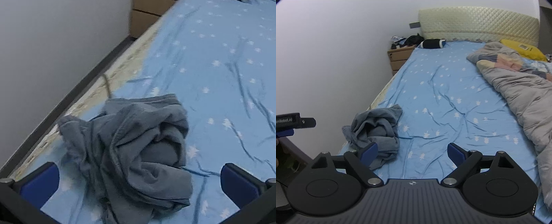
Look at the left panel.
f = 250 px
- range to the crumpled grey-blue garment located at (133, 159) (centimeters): 44
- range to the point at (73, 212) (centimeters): 50
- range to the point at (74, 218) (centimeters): 49
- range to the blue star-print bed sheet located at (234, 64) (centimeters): 90
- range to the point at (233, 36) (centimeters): 106
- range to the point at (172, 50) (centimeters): 93
